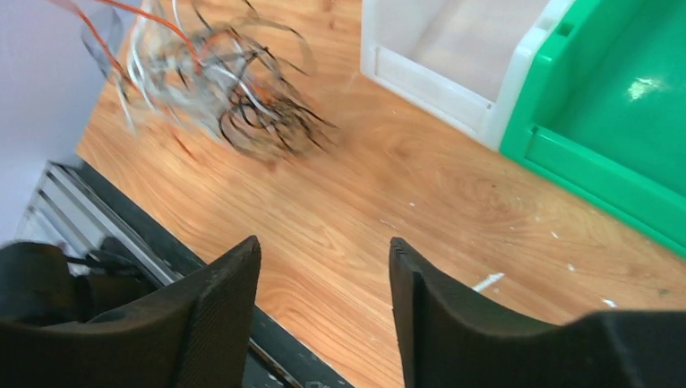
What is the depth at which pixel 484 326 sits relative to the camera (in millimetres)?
67

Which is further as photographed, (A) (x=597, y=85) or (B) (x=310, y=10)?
(B) (x=310, y=10)

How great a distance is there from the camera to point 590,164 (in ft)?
0.644

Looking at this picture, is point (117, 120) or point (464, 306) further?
point (117, 120)

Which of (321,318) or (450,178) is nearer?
(450,178)

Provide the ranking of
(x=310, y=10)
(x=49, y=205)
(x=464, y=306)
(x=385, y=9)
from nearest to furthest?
1. (x=464, y=306)
2. (x=385, y=9)
3. (x=310, y=10)
4. (x=49, y=205)

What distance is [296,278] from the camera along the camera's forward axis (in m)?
0.323

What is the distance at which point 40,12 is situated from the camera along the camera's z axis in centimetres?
49.1

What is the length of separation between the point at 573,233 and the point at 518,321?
0.195m

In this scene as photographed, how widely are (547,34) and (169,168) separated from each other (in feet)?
1.267

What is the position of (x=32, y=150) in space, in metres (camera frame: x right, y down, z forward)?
(-0.444, -0.063, 0.544)

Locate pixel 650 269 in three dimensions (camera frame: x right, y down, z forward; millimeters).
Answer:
(171, 42, 212)

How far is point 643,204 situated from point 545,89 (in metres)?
0.074

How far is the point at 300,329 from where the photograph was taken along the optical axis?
31.1cm

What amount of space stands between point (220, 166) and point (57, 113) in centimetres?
33.7

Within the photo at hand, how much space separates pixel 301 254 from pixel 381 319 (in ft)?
0.286

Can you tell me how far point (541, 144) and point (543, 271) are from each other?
0.265ft

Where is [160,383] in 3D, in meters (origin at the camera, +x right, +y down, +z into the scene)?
(-0.031, 0.032, 0.065)

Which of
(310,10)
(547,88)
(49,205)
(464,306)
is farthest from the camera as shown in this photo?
(49,205)

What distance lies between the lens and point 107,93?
531 millimetres

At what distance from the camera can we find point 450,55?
293mm

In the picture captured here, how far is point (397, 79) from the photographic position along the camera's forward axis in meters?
0.271

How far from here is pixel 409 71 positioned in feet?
0.854
